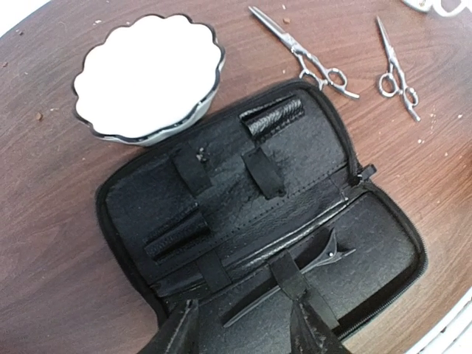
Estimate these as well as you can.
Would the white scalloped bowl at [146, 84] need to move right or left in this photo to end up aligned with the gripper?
right

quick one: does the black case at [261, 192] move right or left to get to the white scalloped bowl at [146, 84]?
left

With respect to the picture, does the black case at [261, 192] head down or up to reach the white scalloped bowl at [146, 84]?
up

